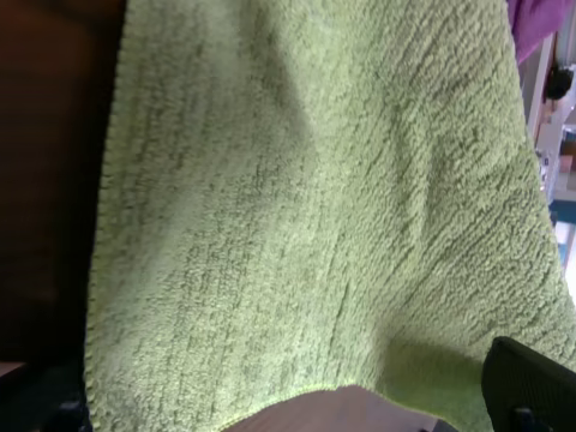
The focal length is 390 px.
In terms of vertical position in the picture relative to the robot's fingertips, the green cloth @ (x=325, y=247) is further up.
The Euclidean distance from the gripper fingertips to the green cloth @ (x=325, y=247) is 8.8 centimetres.
